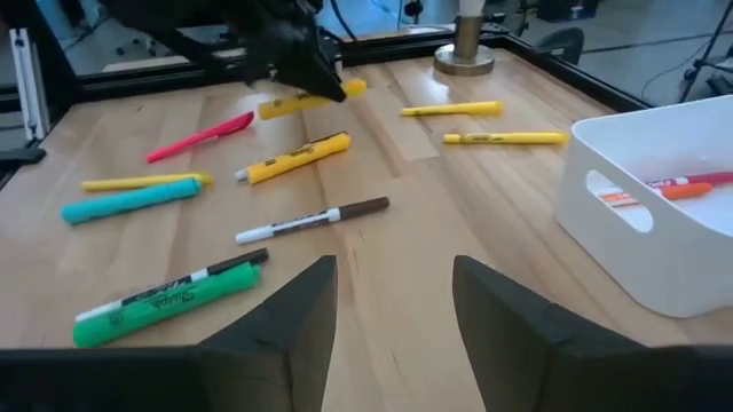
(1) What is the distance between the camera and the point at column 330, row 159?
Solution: About 412 mm
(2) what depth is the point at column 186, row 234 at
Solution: About 329 mm
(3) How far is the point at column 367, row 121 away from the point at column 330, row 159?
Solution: About 95 mm
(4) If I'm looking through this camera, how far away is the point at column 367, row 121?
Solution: About 476 mm
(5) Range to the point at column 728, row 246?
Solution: About 196 mm
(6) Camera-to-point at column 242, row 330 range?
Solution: About 63 mm
